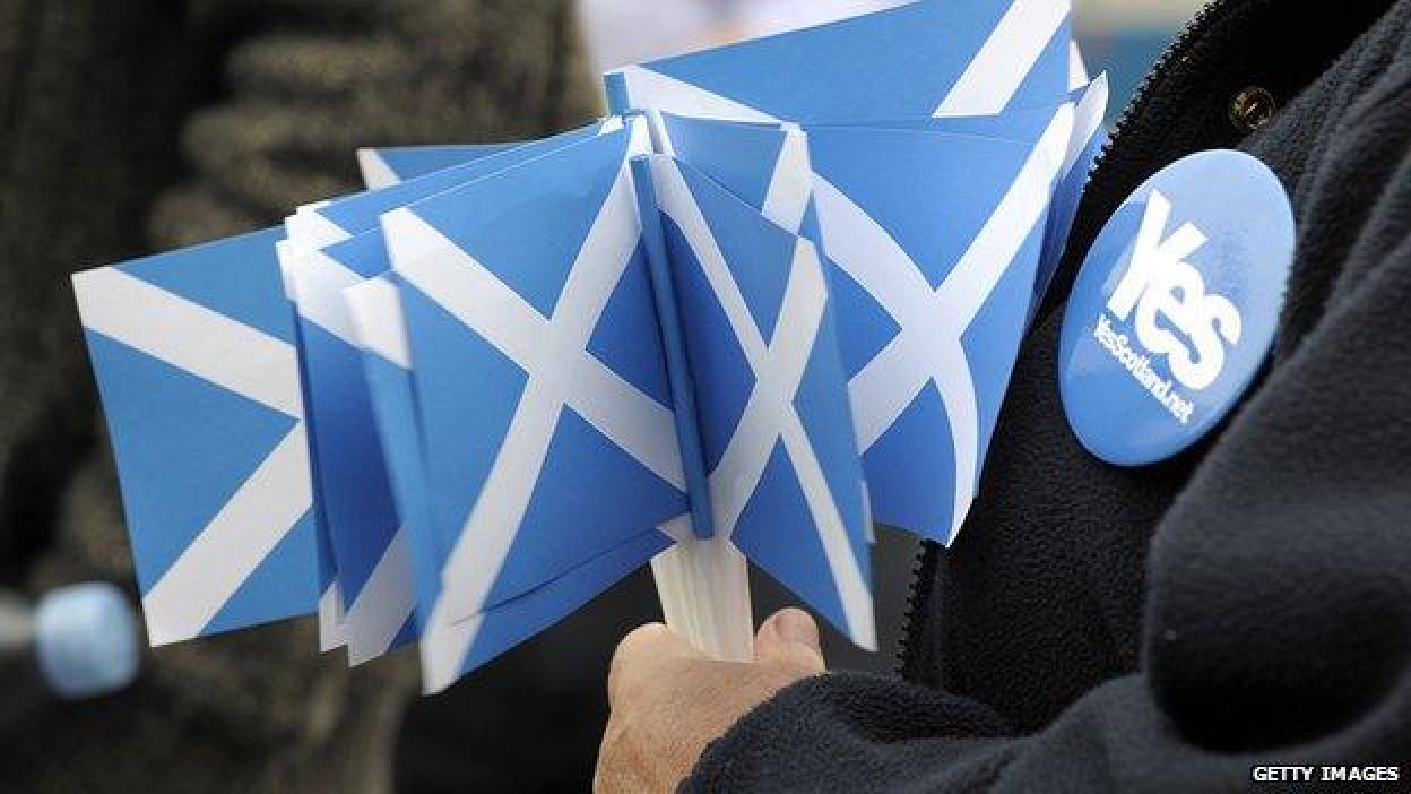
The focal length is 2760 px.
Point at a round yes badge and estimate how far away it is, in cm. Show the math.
Position in the image: (1174, 306)
Endpoints: (1102, 458), (1249, 157)
Apparent span = √((1249 - 1102)² + (458 - 157)²) = 335 px
Real span ≈ 7.3 cm
Depth = focal length · real span / apparent span = 2760 · 7.3 / 335 = 60.1 cm
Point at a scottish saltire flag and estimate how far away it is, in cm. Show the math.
Position in the image: (537, 387)
Endpoints: (482, 659), (546, 157)
Apparent span = √((546 - 482)² + (659 - 157)²) = 506 px
Real span ≈ 11.4 cm
Depth = focal length · real span / apparent span = 2760 · 11.4 / 506 = 62.2 cm
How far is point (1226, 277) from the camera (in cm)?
59.0
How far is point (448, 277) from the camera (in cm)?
60.8
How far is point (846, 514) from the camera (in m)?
0.586
